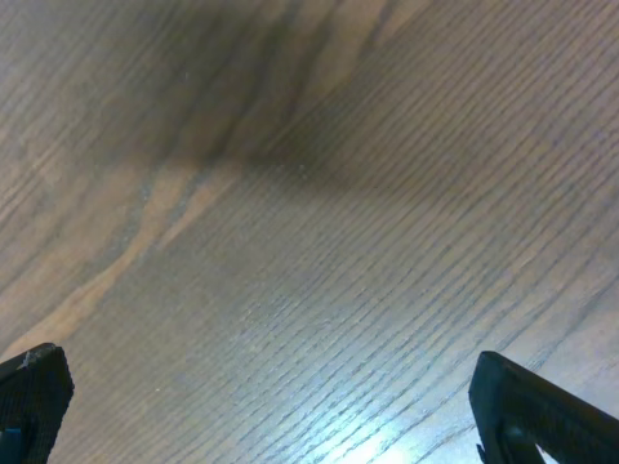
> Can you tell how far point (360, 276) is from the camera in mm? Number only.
211
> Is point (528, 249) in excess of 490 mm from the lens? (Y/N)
N
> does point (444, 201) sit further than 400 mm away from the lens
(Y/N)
N
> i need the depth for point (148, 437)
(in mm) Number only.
220
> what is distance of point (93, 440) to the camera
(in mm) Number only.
222
